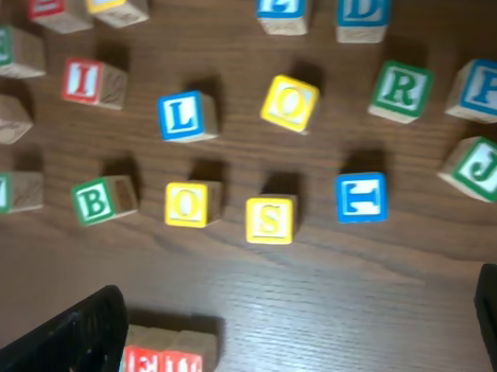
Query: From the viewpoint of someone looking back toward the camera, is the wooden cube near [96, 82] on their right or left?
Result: right
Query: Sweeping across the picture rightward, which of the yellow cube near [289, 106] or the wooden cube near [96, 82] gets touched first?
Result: the wooden cube
